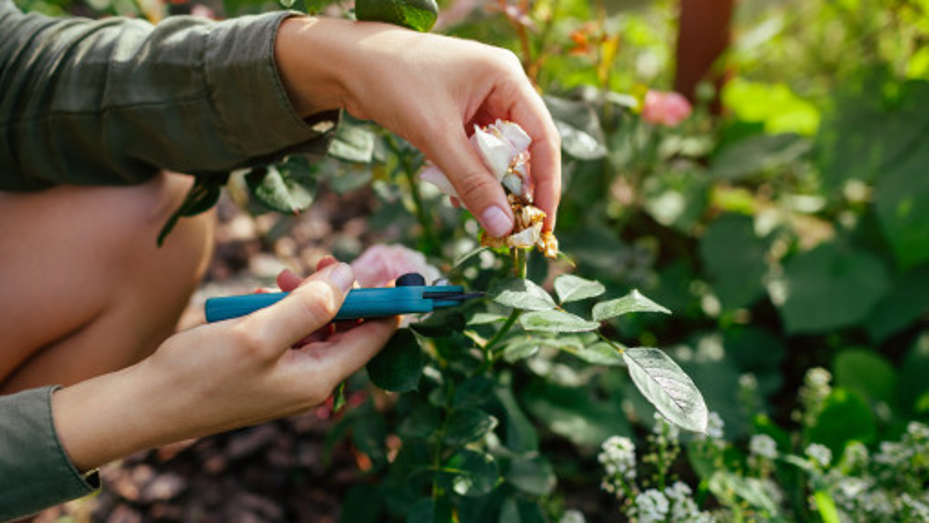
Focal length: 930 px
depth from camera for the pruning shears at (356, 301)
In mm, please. ~556 mm
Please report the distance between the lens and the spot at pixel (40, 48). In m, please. ~0.676 m
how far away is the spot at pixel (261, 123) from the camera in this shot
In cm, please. ~64.0 cm
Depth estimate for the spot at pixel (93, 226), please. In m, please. ~0.720 m
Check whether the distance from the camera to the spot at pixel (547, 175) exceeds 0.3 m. yep
